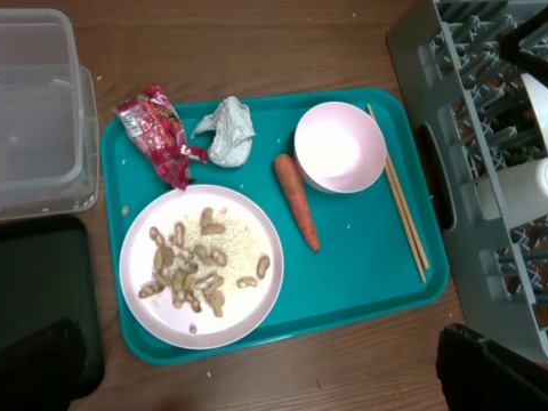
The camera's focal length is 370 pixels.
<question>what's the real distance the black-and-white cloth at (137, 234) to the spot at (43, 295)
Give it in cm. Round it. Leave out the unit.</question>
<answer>no black-and-white cloth in this image</answer>
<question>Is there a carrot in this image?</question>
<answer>yes</answer>
